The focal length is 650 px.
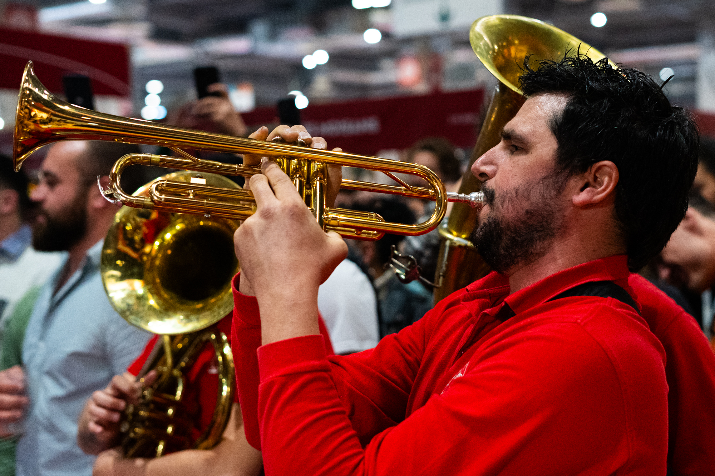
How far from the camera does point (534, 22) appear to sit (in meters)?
2.11

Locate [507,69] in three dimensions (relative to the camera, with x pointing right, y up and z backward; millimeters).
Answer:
(468, 526, -2035)

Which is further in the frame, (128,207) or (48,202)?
(48,202)

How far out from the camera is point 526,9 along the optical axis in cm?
1137

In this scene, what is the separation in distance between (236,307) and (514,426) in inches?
27.2

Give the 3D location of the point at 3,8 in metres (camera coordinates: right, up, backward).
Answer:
(-4.70, 3.06, -8.68)

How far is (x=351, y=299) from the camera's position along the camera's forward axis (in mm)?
2664

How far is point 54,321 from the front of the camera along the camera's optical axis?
2699 mm

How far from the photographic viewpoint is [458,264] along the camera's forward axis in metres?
2.19

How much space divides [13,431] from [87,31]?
11650mm

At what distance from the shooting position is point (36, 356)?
2719mm

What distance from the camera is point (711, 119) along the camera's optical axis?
8477 millimetres

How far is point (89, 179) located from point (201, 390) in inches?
49.1

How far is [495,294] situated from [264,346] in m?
0.66

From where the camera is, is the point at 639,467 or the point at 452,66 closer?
the point at 639,467

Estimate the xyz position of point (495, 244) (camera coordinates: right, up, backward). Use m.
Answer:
(0.32, -0.02, -1.51)

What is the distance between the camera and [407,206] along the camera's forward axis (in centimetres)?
440

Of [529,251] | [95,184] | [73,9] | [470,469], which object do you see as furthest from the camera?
[73,9]

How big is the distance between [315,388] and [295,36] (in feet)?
39.3

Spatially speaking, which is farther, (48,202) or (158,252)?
(48,202)

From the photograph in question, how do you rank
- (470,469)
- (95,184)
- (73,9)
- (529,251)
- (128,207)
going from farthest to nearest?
(73,9), (95,184), (128,207), (529,251), (470,469)

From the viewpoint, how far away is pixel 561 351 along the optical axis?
1.15m

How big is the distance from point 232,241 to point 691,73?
53.8 feet
